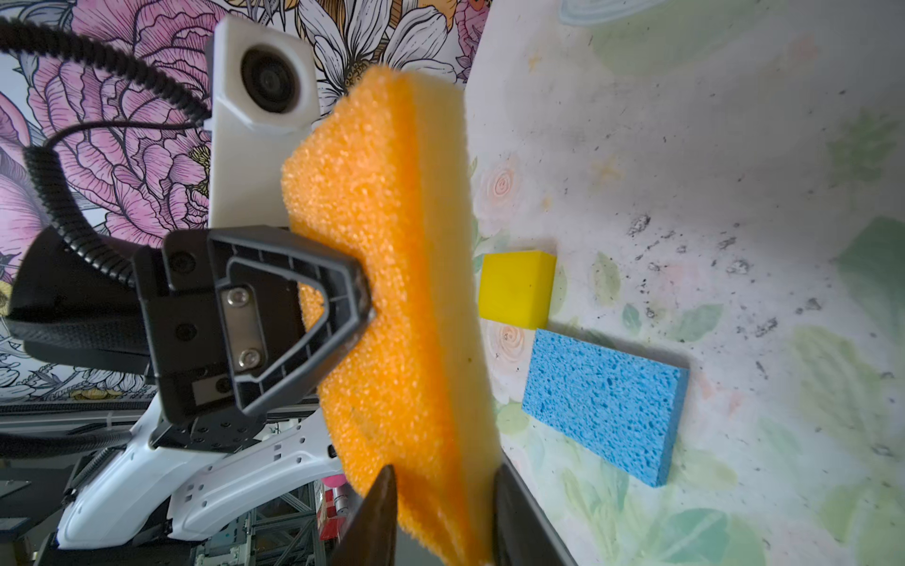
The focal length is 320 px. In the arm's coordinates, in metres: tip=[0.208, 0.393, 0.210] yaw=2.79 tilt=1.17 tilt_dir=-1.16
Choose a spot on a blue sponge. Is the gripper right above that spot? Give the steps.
Blue sponge: pixel (608, 395)
Where the gripper would land: (713, 432)
Offset right in the picture ≈ -0.056 m
Offset up in the picture ≈ 0.020 m
Picture right, in the arm's axes = (cos(yaw), sin(yaw)) = (cos(2.79), sin(2.79)) = (-0.939, 0.344)
Picture up, in the arm's axes = (-sin(yaw), cos(yaw)) = (-0.344, -0.939)
Move = offset right · picture right + offset up · picture up = -0.056 · (-0.939, 0.344) + 0.020 · (-0.344, -0.939) = (0.046, -0.038) m
Target = tip + move = (0.208, 0.393) + (0.046, -0.038) = (0.254, 0.355) m
Distance to move = √(0.046² + (-0.038)²) = 0.060 m
Lined up (within 0.02 m)? 0.060 ≥ 0.02, so no
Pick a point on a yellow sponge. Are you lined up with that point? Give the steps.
Yellow sponge: pixel (516, 274)
Where the gripper would land: (713, 432)
Offset right in the picture ≈ -0.127 m
Offset up in the picture ≈ 0.128 m
Picture right, in the arm's axes = (cos(yaw), sin(yaw)) = (cos(2.79), sin(2.79)) = (-0.939, 0.344)
Picture up, in the arm's axes = (-sin(yaw), cos(yaw)) = (-0.344, -0.939)
Move = offset right · picture right + offset up · picture up = -0.127 · (-0.939, 0.344) + 0.128 · (-0.344, -0.939) = (0.075, -0.164) m
Target = tip + move = (0.208, 0.393) + (0.075, -0.164) = (0.283, 0.229) m
Distance to move = √(0.075² + (-0.164)²) = 0.180 m
Lined up (within 0.02 m)? 0.180 ≥ 0.02, so no
